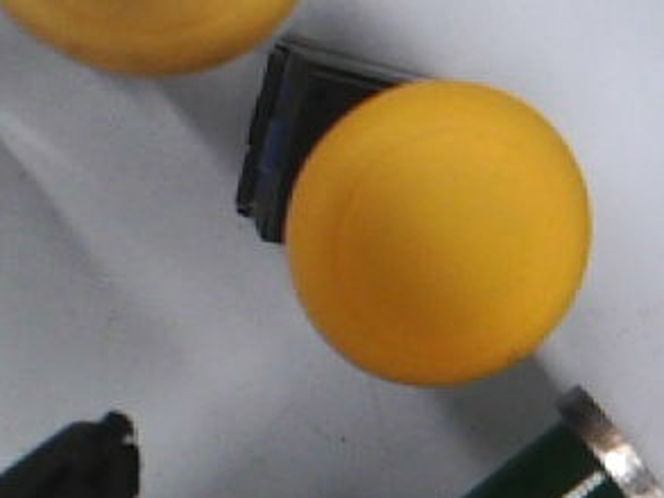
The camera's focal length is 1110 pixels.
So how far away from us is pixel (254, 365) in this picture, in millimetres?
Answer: 214 millimetres from the camera.
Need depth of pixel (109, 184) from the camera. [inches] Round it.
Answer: 8 inches from the camera.
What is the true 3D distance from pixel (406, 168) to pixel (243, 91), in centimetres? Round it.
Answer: Approximately 8 centimetres.
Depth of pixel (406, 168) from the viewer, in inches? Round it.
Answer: I'd say 5 inches.
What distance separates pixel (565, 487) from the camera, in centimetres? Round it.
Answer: It's about 16 centimetres away.
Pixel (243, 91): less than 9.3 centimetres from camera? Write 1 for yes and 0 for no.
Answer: 0
